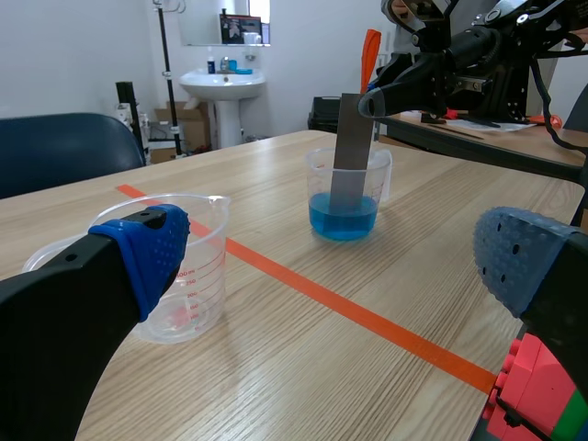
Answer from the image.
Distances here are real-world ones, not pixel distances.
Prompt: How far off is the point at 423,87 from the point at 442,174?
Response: 31 centimetres

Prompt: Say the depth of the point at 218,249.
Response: 24 centimetres

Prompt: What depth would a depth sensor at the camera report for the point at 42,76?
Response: 189 centimetres

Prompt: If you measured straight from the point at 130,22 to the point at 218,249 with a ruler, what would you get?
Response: 245 centimetres

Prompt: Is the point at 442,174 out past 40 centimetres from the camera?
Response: yes

